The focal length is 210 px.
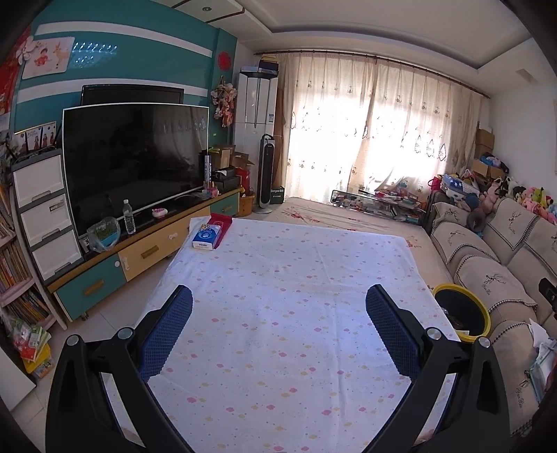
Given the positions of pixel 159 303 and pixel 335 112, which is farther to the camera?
pixel 335 112

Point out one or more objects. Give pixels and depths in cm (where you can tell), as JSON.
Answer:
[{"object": "low cabinet", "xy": [146, 251], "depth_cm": 129.6}, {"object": "blue tissue pack", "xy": [207, 237], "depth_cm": 50.7}, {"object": "red box", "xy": [221, 223], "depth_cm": 59.0}, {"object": "table", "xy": [285, 265], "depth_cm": 47.7}, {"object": "bin", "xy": [463, 314]}, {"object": "water bottle", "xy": [129, 216]}]

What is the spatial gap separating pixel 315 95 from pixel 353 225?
1.86m

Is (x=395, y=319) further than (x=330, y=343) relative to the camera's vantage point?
No

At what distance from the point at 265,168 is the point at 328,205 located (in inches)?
35.61

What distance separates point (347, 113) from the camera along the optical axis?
245.6 cm

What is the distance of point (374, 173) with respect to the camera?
8.736 ft

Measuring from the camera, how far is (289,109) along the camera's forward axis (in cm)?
268.3

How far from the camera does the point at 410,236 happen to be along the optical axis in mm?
1956

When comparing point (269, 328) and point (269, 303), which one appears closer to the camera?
point (269, 328)

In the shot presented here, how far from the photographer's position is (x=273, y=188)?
284.7 centimetres

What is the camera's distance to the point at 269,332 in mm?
307

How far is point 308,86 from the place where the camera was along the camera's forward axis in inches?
97.02

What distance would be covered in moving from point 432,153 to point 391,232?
1409 millimetres

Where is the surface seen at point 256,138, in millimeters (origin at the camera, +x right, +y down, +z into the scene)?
(-251, -1123, 2468)

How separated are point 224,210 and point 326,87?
2.12 m

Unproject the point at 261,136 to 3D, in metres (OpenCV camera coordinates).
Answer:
(-0.188, -1.149, 2.475)

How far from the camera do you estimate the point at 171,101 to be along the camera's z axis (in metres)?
1.48
